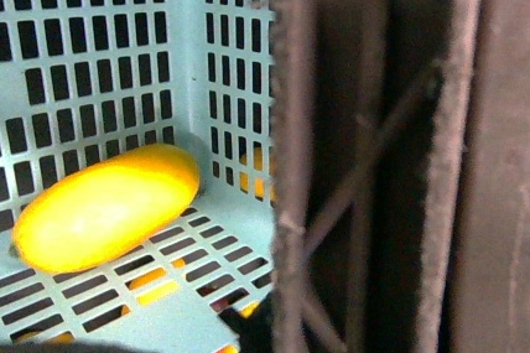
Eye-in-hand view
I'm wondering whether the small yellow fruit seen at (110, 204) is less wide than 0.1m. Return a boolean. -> True
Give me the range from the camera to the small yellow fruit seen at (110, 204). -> 283mm
